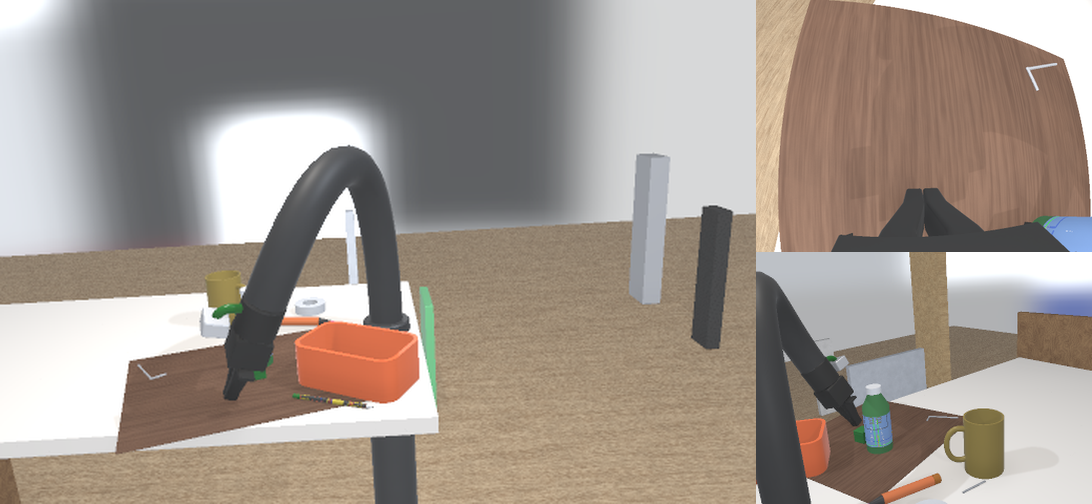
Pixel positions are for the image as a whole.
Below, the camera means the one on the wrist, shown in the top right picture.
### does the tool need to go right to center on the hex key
yes

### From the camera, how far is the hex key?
The camera is 19.5 centimetres from the hex key.

